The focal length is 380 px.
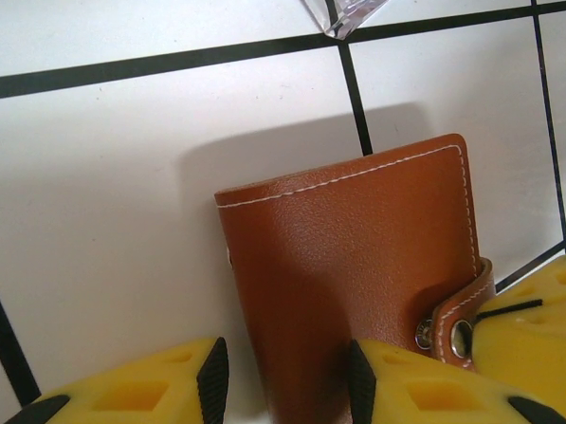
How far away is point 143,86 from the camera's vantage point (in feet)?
0.277

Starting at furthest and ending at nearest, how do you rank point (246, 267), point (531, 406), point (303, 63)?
point (303, 63)
point (246, 267)
point (531, 406)

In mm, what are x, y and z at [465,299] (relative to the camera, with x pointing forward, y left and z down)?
(103, -51, 24)

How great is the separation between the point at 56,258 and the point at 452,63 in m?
0.133

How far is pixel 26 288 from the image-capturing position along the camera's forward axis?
0.075m

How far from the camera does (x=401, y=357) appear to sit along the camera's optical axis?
78 mm

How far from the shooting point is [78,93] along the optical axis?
0.078 metres

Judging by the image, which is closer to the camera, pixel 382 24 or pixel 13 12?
pixel 13 12

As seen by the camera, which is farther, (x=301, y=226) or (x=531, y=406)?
(x=301, y=226)

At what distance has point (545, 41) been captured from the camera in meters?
0.155

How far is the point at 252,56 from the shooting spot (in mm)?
96

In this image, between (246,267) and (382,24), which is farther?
(382,24)

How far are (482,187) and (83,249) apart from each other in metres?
0.133

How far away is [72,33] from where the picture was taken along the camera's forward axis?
0.255ft

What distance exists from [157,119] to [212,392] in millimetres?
63

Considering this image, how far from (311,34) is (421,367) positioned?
0.287ft

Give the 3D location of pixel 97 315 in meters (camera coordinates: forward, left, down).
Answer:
(0.081, 0.041, 0.023)

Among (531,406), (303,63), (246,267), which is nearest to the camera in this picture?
(531,406)

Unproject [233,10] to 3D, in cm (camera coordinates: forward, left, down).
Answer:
(9.4, 1.2, -5.0)

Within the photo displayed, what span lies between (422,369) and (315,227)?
0.036 metres

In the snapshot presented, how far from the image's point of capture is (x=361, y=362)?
8.0 cm

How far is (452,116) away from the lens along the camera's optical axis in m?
0.131

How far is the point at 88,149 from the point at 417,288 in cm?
8.8
